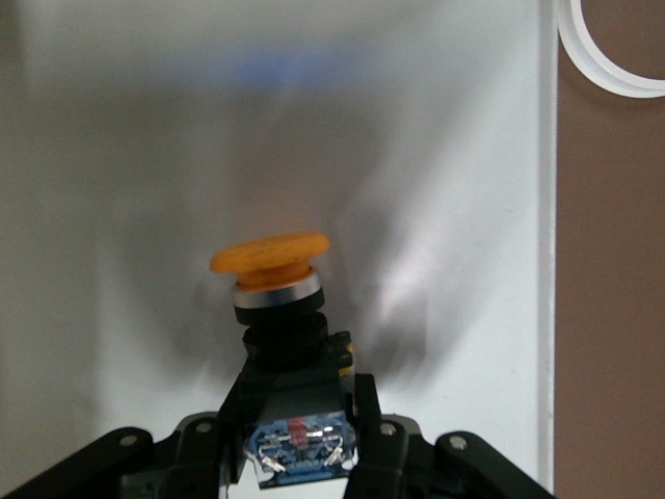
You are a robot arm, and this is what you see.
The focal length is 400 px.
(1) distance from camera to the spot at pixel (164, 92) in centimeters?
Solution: 14.5 cm
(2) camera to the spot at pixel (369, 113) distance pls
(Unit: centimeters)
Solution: 14.7 cm
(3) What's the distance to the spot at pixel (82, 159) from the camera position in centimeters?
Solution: 14.7 cm
